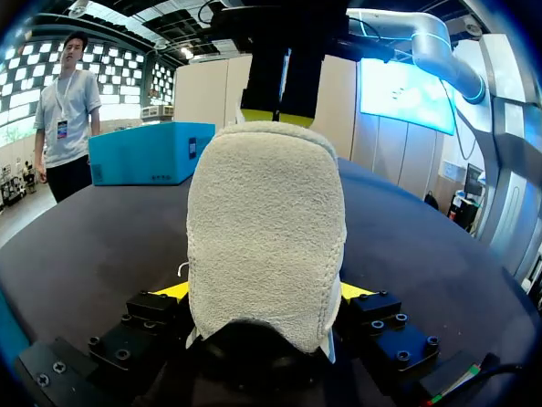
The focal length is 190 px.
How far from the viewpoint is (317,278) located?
61 mm

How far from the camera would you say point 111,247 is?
16.8 cm

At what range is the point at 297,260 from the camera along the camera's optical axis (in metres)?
0.06

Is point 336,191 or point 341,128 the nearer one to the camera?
point 336,191

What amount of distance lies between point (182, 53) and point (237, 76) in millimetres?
4256

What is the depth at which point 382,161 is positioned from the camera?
6.971ft

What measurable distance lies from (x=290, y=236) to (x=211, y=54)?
20.212 feet

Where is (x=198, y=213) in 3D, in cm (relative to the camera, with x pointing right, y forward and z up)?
(-2.5, 6.4, -0.4)

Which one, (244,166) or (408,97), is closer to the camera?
(244,166)

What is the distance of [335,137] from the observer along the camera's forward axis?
2059 mm

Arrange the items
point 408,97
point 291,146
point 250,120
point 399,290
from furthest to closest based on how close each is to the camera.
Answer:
point 408,97 → point 399,290 → point 250,120 → point 291,146

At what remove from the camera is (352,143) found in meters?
2.05

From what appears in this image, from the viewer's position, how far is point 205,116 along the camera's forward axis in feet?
7.56

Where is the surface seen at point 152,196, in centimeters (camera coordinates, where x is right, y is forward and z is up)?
(-23.0, 32.7, 1.5)

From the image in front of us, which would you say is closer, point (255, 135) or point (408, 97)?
point (255, 135)

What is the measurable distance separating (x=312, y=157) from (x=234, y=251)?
0.134 feet

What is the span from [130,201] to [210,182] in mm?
341

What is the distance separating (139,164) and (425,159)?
2.93 meters

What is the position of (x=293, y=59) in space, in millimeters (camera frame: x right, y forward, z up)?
(15, 95, 90)

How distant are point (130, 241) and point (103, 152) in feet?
1.14

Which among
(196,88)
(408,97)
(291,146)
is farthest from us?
(196,88)

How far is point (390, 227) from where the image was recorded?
10.58 inches

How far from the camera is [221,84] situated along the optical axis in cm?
211.8
